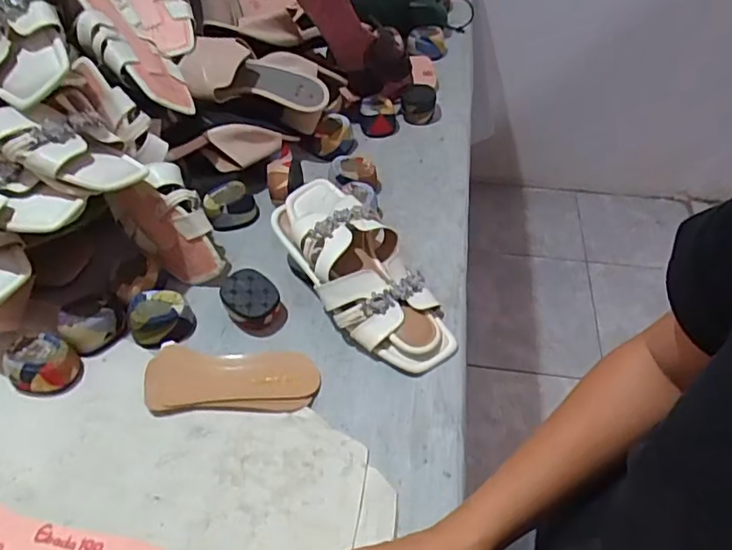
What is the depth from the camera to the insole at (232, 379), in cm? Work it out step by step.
Edge pixels: (143, 380), (320, 375)
Physical size across the view ≈ 17.0 cm
Size in pixels = √((320 - 143)² + (380 - 375)²) = 177 px
Focal length ≈ 560 px
Depth = focal length × physical size / size in pixels = 560 × 17.0 / 177 = 53.8 cm
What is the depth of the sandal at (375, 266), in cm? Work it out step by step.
Edge pixels: (304, 184), (426, 372)
Physical size across the view ≈ 23.3 cm
Size in pixels = √((426 - 304)² + (372 - 184)²) = 224 px
Depth = focal length × physical size / size in pixels = 560 × 23.3 / 224 = 58.2 cm
